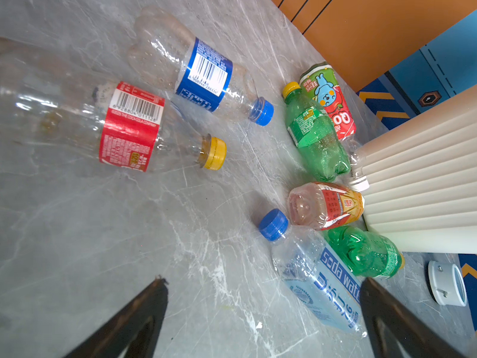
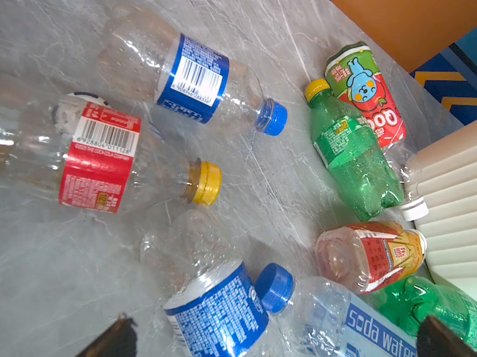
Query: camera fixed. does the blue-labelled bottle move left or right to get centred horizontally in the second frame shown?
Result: right
